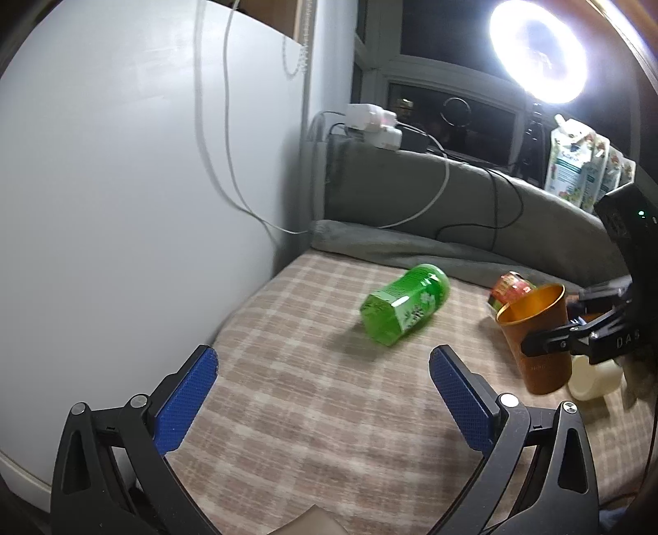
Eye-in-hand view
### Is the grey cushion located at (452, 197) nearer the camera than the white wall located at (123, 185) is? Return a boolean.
false

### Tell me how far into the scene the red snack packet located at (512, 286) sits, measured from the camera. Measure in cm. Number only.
27.7

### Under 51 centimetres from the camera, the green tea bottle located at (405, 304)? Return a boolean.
true

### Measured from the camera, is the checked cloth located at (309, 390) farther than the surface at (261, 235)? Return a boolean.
false

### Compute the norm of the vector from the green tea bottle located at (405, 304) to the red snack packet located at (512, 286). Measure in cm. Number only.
17.4

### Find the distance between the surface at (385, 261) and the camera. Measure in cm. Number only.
43.2

